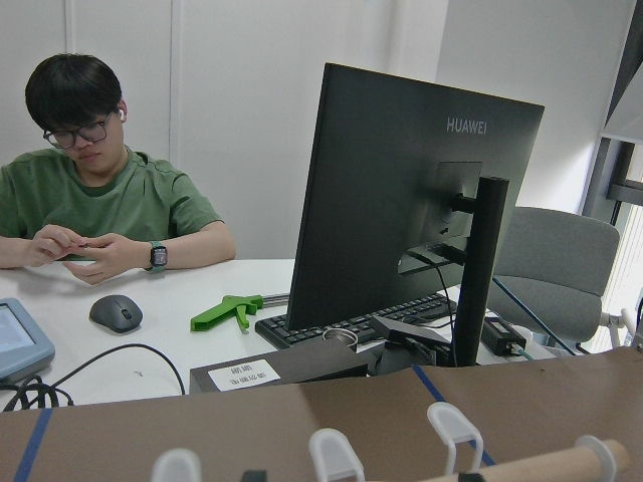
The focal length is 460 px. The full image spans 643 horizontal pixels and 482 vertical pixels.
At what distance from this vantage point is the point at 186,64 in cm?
211.5

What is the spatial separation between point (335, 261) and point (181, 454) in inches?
15.31

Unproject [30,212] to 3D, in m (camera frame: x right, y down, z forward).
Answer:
(-0.693, -0.064, 1.099)

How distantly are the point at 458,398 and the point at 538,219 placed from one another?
124.2cm

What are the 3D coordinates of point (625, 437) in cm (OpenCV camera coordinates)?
(32.2, 21.1, 49.2)

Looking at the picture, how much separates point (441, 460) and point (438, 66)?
1.64m

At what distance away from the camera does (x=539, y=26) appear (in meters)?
1.87

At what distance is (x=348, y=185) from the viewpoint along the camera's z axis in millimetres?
540

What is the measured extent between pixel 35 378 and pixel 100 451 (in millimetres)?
169

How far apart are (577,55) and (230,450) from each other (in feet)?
7.14

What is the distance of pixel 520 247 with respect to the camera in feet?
5.32

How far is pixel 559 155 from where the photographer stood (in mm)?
2107

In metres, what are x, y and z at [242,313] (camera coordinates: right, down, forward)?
(-0.148, 0.138, 0.860)

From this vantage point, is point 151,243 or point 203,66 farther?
point 203,66

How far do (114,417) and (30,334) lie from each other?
347mm

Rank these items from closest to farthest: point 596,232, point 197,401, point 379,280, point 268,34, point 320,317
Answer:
point 197,401 → point 320,317 → point 379,280 → point 596,232 → point 268,34

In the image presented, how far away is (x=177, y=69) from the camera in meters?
2.11

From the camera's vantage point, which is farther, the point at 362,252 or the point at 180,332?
the point at 180,332

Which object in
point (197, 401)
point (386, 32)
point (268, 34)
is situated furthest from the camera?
point (268, 34)

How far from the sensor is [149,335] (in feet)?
2.58

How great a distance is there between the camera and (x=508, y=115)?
739 mm

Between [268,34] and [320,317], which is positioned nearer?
[320,317]

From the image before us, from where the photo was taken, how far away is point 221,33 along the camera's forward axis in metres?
2.13
